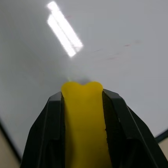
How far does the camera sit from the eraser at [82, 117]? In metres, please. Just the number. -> 0.086
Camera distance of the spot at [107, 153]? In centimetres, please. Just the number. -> 8.0
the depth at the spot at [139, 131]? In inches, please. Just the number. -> 2.6
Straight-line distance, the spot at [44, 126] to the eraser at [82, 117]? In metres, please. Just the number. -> 0.026
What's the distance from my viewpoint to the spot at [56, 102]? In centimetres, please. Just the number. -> 8.2
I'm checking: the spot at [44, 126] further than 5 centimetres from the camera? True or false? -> true
